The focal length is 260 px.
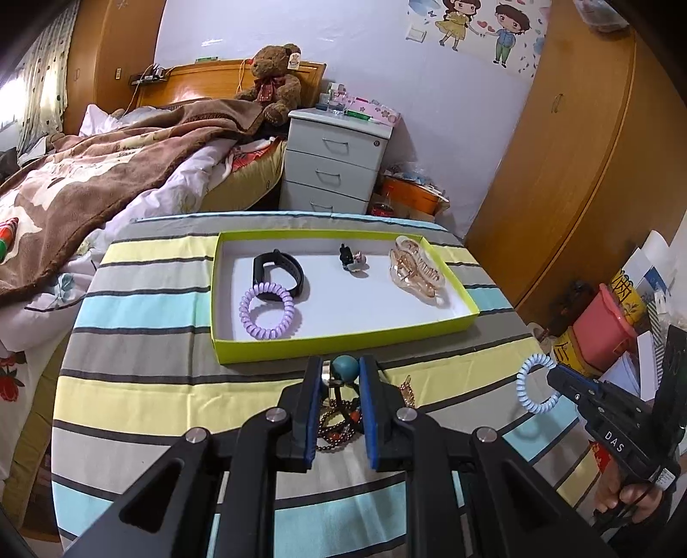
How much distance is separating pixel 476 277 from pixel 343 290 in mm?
240

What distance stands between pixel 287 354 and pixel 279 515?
0.131 m

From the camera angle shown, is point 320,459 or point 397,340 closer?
point 320,459

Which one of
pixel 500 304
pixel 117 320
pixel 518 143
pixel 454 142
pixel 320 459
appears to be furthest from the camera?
pixel 454 142

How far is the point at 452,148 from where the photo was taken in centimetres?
118.0

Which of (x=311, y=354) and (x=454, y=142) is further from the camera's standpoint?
(x=454, y=142)

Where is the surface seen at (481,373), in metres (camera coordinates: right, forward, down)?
(0.158, 0.256, 0.087)

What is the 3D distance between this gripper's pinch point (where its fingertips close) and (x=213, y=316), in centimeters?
12.5

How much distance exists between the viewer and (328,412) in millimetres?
194

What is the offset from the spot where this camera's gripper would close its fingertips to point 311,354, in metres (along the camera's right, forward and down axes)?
(-0.025, 0.096, 0.017)

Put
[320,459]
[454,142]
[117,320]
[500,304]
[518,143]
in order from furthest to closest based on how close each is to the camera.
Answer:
[454,142] → [518,143] → [500,304] → [117,320] → [320,459]

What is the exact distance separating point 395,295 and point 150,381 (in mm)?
272

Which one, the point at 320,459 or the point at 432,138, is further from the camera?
the point at 432,138

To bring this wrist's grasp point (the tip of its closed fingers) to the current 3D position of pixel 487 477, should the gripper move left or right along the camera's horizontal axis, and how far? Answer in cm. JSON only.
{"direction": "right", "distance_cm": 3.9}

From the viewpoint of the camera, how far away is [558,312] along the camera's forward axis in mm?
711

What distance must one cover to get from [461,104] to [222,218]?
4.486 ft

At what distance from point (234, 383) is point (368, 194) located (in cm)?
98.1

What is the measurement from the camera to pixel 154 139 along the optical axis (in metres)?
0.702

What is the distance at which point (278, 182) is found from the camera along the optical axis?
1057 mm

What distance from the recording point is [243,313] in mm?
228

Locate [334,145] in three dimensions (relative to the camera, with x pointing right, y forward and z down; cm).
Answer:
(-2.0, 90.3, -57.8)

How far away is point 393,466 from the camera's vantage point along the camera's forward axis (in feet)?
0.221

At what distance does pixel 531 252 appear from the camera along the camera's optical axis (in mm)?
735

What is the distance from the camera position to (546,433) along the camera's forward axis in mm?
207

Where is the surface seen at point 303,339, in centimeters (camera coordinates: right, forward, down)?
(-2.8, 20.1, 3.4)

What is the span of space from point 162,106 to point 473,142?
1997mm

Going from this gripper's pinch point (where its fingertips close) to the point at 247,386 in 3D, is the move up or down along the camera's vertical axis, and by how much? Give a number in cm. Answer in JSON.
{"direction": "down", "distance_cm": 3.8}
